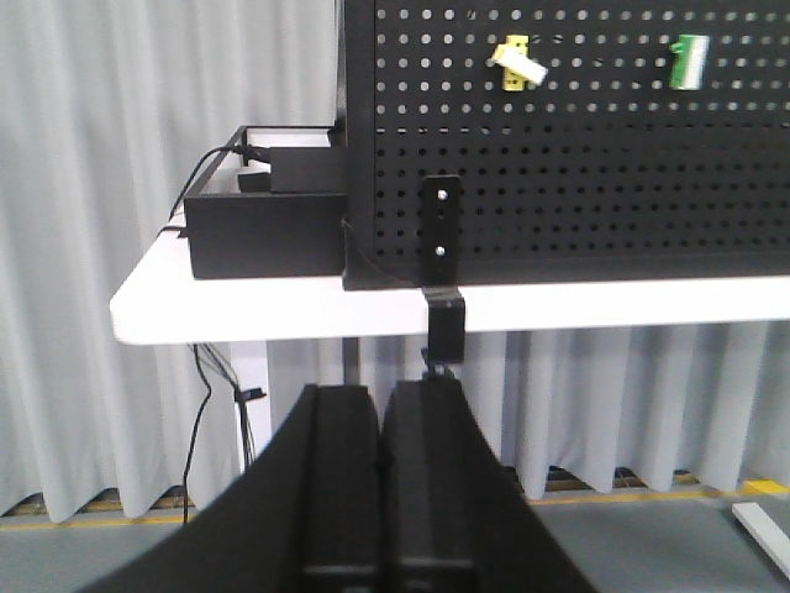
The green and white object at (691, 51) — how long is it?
Around 3.8 cm.
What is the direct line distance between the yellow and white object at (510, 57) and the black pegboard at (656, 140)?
Around 14.0 cm.
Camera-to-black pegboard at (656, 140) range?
Around 47.7 cm.
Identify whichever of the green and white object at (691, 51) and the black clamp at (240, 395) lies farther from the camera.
The black clamp.
